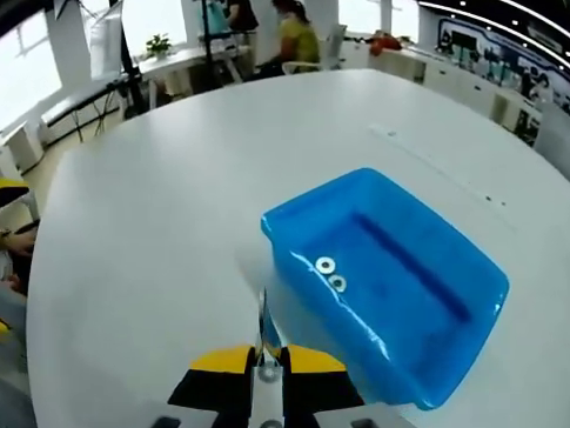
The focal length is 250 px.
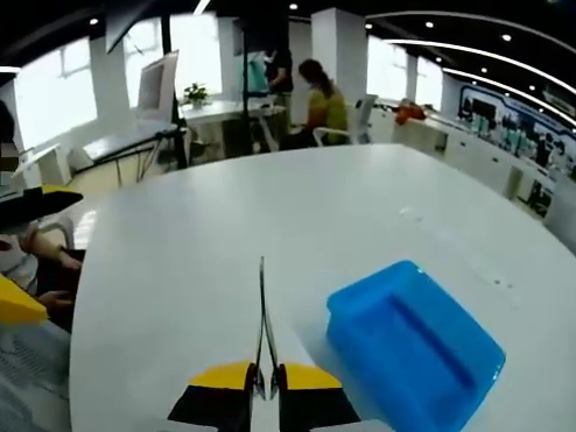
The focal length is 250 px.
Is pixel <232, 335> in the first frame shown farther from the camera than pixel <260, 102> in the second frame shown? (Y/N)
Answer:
N.
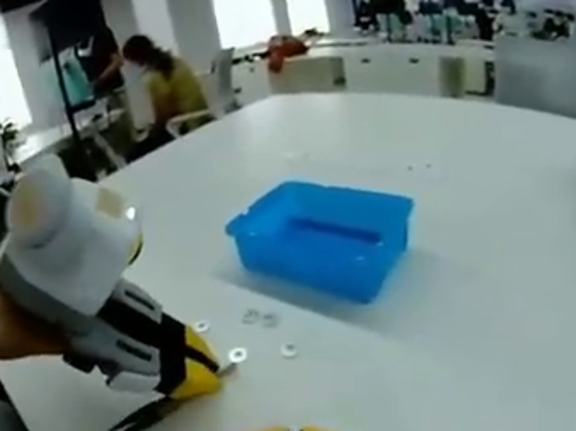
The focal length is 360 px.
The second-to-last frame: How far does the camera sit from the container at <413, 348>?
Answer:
0.209 meters.
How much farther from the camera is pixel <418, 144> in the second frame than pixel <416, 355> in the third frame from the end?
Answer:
2.719 meters.
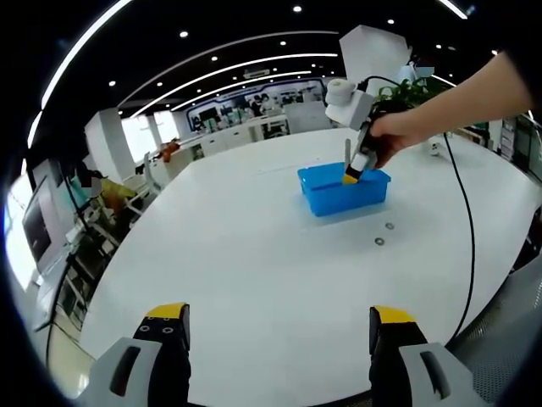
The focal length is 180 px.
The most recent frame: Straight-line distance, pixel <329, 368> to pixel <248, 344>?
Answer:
0.093 meters.
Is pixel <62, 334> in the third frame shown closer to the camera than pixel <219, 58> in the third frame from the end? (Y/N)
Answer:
Y.
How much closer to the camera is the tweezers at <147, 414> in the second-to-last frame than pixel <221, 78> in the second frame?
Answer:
3.495 meters.
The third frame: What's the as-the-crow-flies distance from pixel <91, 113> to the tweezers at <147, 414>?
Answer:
2.477 meters.
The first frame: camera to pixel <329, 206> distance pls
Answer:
0.214 meters.
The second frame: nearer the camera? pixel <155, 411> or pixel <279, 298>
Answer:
Pixel <155, 411>.
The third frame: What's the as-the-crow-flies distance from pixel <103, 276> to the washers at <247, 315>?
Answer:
0.188 meters.
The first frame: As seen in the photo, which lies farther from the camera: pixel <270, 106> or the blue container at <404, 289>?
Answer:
Pixel <270, 106>.
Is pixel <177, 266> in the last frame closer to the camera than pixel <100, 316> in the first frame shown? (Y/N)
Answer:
N.
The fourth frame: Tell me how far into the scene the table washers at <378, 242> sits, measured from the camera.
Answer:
0.245 meters.
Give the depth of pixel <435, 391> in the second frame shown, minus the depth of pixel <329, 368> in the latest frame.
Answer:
0.036 meters.
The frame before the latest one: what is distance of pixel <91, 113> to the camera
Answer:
2.182 meters.
